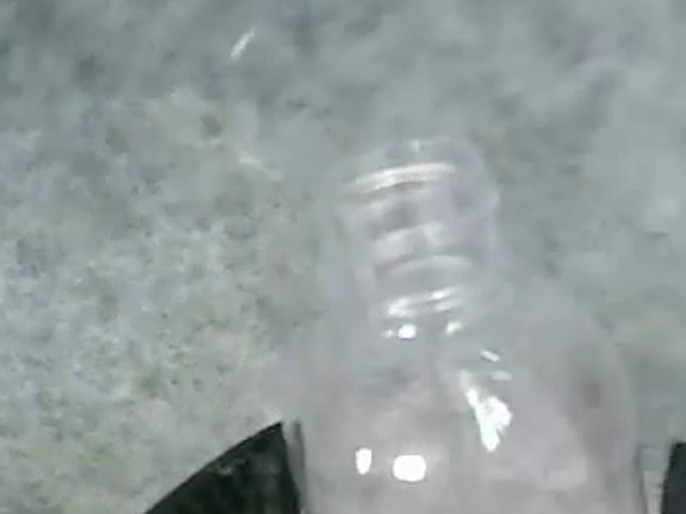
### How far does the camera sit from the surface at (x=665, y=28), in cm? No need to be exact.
Depth: 11 centimetres.

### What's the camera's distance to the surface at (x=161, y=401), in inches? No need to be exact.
Estimated at 6 inches.

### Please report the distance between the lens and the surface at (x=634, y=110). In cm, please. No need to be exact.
Around 11 centimetres.

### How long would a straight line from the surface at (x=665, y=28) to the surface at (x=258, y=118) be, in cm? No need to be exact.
approx 6 centimetres

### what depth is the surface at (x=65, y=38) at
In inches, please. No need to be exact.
I'd say 5 inches.

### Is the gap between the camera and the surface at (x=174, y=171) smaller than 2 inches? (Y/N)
N.

